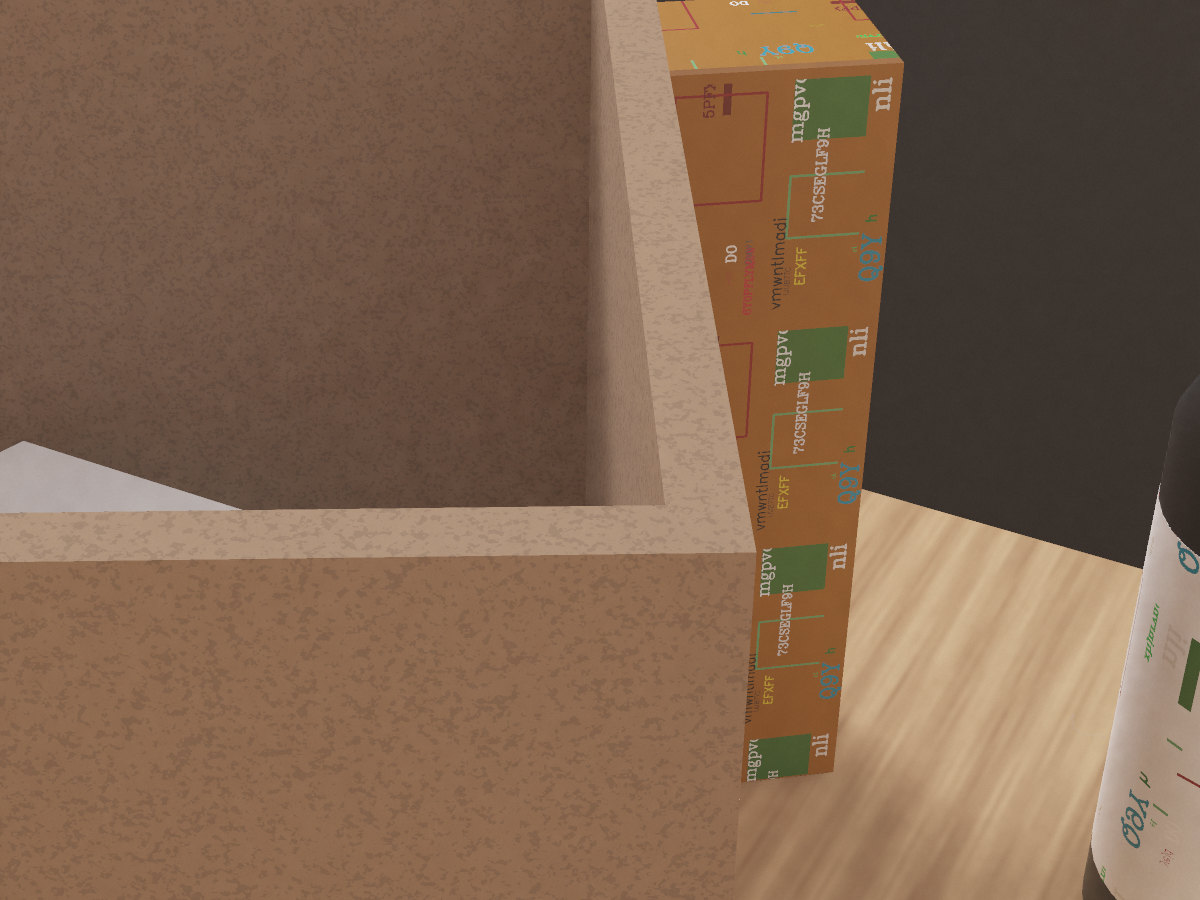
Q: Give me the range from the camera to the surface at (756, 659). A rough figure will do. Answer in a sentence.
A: Along the camera's viewing axis, the surface at (756, 659) is 47 centimeters out.
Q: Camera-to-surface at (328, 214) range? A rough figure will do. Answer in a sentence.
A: Seen from the camera, the surface at (328, 214) lies at a depth of 38 centimeters.
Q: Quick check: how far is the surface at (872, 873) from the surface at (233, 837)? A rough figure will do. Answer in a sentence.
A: The estimated distance from the surface at (233, 837) to the surface at (872, 873) is 28 centimeters.
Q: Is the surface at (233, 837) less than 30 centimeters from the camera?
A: yep
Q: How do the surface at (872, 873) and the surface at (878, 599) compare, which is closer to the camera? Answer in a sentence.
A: Comparing the surface at (872, 873) and the surface at (878, 599), the smaller distance from the camera belongs to the surface at (872, 873).
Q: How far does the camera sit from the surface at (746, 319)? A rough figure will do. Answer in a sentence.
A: The distance from the camera to the surface at (746, 319) comes out to 42 centimeters.
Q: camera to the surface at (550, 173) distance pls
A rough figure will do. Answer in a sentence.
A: The surface at (550, 173) sits 38 centimeters from the camera.
